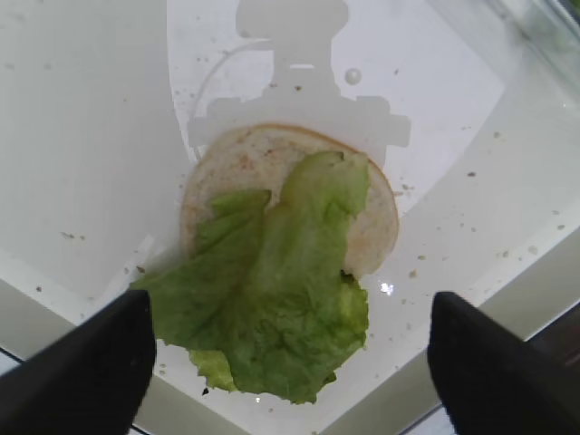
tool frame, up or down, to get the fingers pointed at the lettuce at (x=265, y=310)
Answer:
down
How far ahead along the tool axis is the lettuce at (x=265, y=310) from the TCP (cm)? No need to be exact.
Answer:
5 centimeters
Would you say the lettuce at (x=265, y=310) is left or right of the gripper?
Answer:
left
